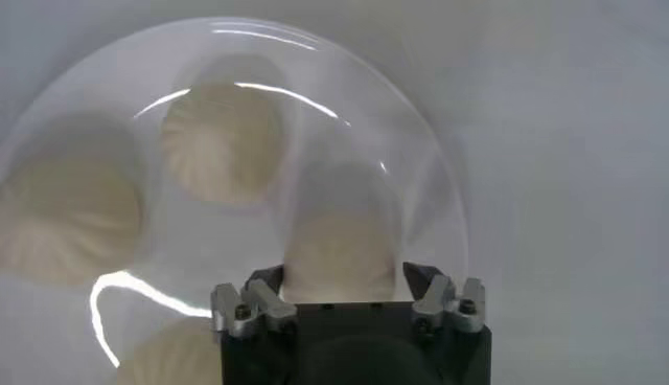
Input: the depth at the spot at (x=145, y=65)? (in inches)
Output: about 8.9 in
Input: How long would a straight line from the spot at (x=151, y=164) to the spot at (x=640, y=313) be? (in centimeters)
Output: about 38.2 cm
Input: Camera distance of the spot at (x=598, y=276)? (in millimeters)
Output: about 263 mm
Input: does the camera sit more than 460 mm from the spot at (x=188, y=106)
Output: no
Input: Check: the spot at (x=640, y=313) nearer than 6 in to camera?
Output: no
